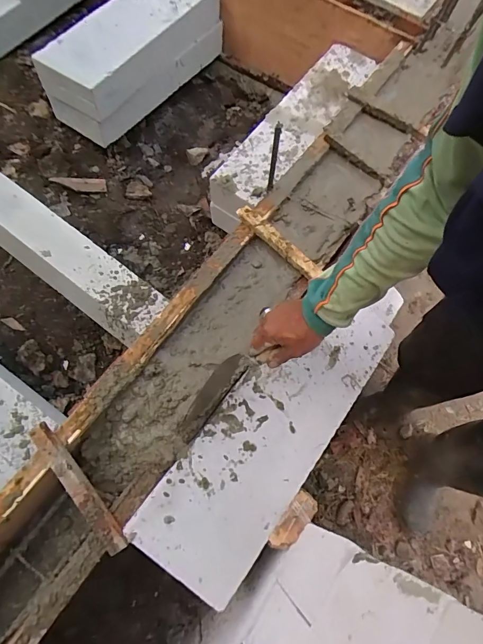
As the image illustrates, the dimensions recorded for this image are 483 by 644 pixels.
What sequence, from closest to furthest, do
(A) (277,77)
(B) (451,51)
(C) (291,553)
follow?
(C) (291,553) → (B) (451,51) → (A) (277,77)

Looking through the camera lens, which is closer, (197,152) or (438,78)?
(438,78)

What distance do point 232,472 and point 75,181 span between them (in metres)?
0.875

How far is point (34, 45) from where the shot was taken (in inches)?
44.25

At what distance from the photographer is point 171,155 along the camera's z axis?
1.203 metres

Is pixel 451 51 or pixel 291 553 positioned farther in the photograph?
pixel 451 51

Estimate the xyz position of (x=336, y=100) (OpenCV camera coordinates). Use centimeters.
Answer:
(25.4, -59.5, 102.9)

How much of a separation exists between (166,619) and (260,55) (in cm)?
155.0

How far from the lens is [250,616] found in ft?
1.993

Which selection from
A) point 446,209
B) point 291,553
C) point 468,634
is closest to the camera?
point 468,634

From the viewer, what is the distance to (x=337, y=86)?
3.402 feet

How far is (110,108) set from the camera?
100.4 cm

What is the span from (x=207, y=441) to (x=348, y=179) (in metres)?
0.633

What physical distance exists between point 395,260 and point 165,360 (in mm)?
418

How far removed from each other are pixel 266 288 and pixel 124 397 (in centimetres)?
33.4

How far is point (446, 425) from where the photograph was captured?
1.140 meters

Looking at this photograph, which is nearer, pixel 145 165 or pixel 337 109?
pixel 337 109

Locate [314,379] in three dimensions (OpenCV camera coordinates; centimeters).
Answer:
(13.8, 10.9, 72.3)

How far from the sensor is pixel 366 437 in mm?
1097

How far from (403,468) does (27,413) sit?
3.118 ft

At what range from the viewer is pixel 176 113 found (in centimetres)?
121.3

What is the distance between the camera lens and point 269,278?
760 mm

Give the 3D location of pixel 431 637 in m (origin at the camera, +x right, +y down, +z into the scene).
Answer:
(0.135, 0.224, 0.272)
